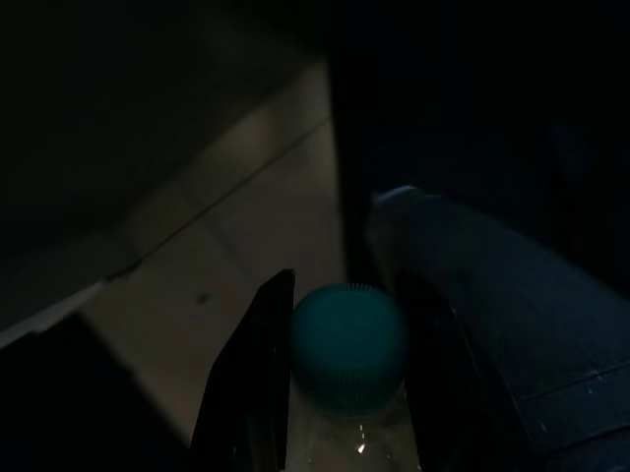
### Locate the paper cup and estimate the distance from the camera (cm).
not visible

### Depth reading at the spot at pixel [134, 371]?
roughly 70.1 cm

